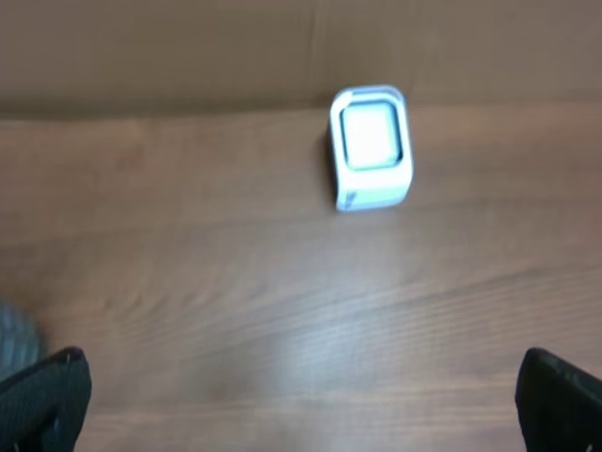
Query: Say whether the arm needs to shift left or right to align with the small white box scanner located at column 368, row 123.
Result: Right.
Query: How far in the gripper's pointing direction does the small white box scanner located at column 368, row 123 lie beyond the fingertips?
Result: 0.418 metres.
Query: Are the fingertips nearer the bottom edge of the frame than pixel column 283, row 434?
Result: No.
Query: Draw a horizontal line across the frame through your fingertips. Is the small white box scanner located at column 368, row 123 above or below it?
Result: Above.
